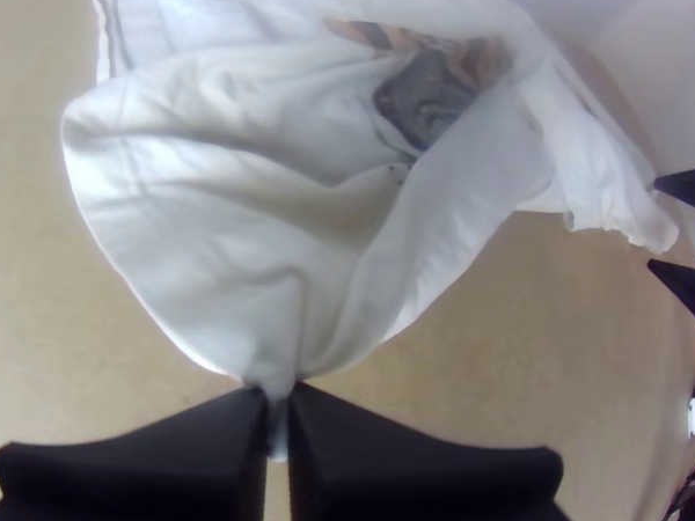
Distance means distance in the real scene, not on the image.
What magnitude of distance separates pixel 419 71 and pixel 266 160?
0.15 m

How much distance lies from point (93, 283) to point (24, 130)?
10.6 centimetres

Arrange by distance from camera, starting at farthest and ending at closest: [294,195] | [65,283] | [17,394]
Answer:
[294,195], [65,283], [17,394]

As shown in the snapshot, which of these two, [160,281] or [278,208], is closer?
[160,281]

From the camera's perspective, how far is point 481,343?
23.4 centimetres

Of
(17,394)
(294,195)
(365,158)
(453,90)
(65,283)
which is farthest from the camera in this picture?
(453,90)

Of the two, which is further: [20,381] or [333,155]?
[333,155]

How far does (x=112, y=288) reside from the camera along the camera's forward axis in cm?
15.7

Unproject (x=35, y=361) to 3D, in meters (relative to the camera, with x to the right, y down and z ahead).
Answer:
(-0.133, 0.043, 0.130)

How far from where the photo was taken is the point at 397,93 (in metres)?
0.26

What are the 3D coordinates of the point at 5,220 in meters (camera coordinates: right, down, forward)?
(-0.165, -0.023, 0.142)

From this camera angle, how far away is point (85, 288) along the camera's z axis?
15.1 cm

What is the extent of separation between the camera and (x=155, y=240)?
0.531 ft

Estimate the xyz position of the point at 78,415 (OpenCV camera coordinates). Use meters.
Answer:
(-0.112, 0.065, 0.131)

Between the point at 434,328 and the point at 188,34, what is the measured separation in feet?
0.79

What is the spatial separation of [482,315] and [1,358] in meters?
0.26

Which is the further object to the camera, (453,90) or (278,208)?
(453,90)

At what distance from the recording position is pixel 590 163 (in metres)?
0.30

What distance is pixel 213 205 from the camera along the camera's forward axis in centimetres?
17.4

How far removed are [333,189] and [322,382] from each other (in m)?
0.10

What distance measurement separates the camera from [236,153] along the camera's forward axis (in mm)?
191

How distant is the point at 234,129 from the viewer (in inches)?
7.88

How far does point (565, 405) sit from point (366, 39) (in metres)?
0.32
